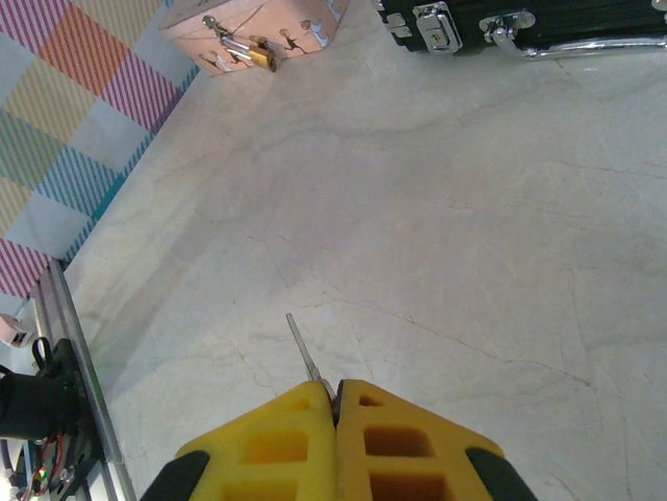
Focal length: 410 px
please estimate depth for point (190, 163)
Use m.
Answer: Approximately 0.518 m.
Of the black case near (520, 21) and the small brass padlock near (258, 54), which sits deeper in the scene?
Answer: The small brass padlock.
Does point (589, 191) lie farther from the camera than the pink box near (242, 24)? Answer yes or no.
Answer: No.
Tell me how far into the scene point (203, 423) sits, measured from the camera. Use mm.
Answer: Approximately 327 mm.
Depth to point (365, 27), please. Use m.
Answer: Approximately 0.410 m.
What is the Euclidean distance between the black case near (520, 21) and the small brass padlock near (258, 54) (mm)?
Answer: Approximately 299 mm.
